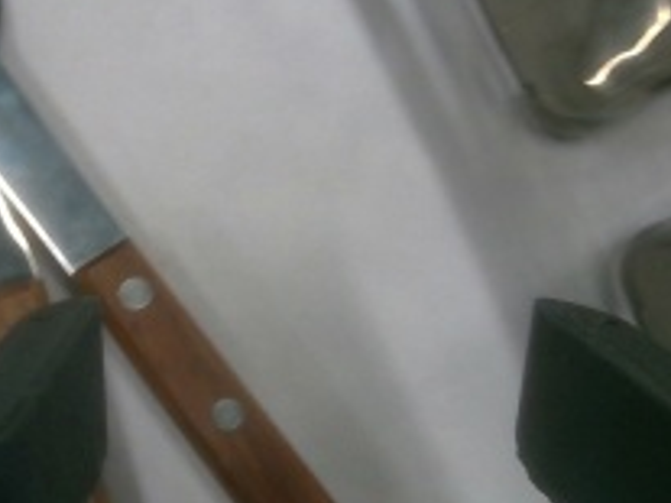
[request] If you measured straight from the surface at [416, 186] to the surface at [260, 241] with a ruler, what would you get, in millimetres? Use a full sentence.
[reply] The direct distance between the surface at [416, 186] and the surface at [260, 241] works out to 34 millimetres.
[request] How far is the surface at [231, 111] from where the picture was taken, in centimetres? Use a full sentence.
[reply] The camera is separated from the surface at [231, 111] by 14.3 centimetres.
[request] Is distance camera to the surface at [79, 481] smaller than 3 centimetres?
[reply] No.
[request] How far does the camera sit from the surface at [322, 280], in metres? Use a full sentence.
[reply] Seen from the camera, the surface at [322, 280] lies at a depth of 0.143 metres.
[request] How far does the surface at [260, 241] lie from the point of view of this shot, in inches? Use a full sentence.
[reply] The camera is separated from the surface at [260, 241] by 5.6 inches.
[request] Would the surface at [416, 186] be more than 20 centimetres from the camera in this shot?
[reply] No.
